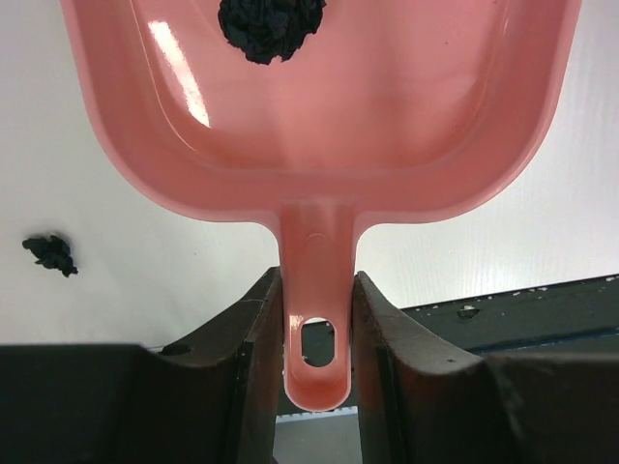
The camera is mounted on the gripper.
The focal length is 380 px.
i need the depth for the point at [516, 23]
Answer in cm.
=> 11.5 centimeters
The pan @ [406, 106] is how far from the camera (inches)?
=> 5.2 inches
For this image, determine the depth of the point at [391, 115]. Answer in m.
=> 0.135 meters
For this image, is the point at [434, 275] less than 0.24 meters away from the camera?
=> no
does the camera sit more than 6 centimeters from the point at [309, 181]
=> yes
